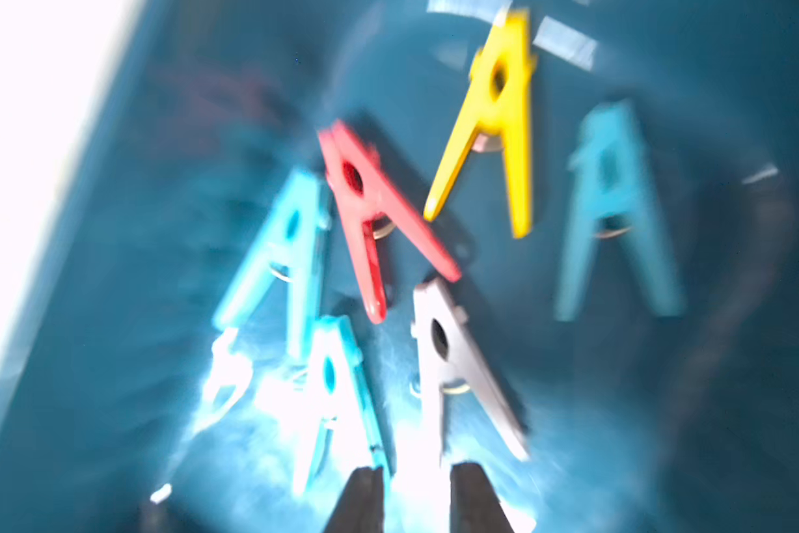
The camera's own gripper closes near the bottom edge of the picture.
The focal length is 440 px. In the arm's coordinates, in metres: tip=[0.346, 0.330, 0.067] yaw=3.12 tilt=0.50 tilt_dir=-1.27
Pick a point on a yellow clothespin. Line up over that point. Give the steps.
Yellow clothespin: at (496, 101)
Going straight down, the gripper lands at: (450, 421)
Offset right in the image: about 0.015 m
Offset up in the image: about 0.094 m
Image right, in the arm's axes = (cos(yaw), sin(yaw)) = (cos(3.12), sin(3.12)) = (-1.000, 0.022)
Image up, in the arm's axes = (-sin(yaw), cos(yaw)) = (-0.022, -1.000)
Move = offset right * image right + offset up * image up = 0.015 * (-1.000, 0.022) + 0.094 * (-0.022, -1.000) = (-0.017, -0.094) m
New position = tip + move = (0.346, 0.330) + (-0.017, -0.094) = (0.329, 0.236) m
Distance to move = sqrt((-0.017)^2 + (-0.094)^2) = 0.096 m
Lined up to begin with (within 0.02 m)? 0.096 >= 0.02, so no
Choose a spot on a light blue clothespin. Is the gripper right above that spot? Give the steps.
Light blue clothespin: at (613, 188)
Going straight down, the gripper lands at: (450, 421)
Offset right in the image: about 0.049 m
Offset up in the image: about 0.070 m
Image right, in the arm's axes = (cos(yaw), sin(yaw)) = (cos(3.12), sin(3.12)) = (-1.000, 0.022)
Image up, in the arm's axes = (-sin(yaw), cos(yaw)) = (-0.022, -1.000)
Move = offset right * image right + offset up * image up = 0.049 * (-1.000, 0.022) + 0.070 * (-0.022, -1.000) = (-0.051, -0.069) m
New position = tip + move = (0.346, 0.330) + (-0.051, -0.069) = (0.295, 0.261) m
Distance to move = sqrt((-0.051)^2 + (-0.069)^2) = 0.086 m
Lined up (within 0.02 m)? 0.086 >= 0.02, so no
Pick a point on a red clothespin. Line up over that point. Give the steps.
Red clothespin: at (370, 199)
Going straight down, the gripper lands at: (450, 421)
Offset right in the image: about -0.024 m
Offset up in the image: about 0.067 m
Image right, in the arm's axes = (cos(yaw), sin(yaw)) = (cos(3.12), sin(3.12)) = (-1.000, 0.022)
Image up, in the arm's axes = (-sin(yaw), cos(yaw)) = (-0.022, -1.000)
Move = offset right * image right + offset up * image up = -0.024 * (-1.000, 0.022) + 0.067 * (-0.022, -1.000) = (0.023, -0.068) m
New position = tip + move = (0.346, 0.330) + (0.023, -0.068) = (0.369, 0.262) m
Distance to move = sqrt(0.023^2 + (-0.068)^2) = 0.072 m
Lined up to begin with (within 0.02 m)? 0.072 >= 0.02, so no
